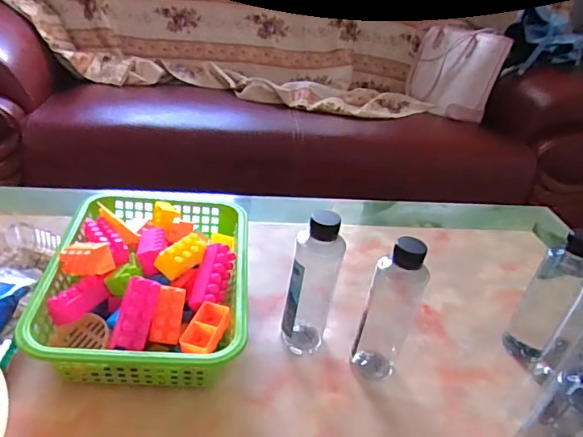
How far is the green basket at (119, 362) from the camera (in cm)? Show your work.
Edges: (15, 327), (249, 327)
Actual size: about 28.0 cm
Apparent size = 249 - 15 = 234 px
Focal length: about 490 px
Depth = focal length * actual size / apparent size = 490 * 28.0 / 234 = 58.6 cm
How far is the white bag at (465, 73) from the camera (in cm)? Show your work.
Edges: (487, 29), (454, 119)
Actual size: about 29.6 cm
Apparent size = sqrt((487 - 454)^2 + (119 - 29)^2) = 96 px
Depth = focal length * actual size / apparent size = 490 * 29.6 / 96 = 151.1 cm
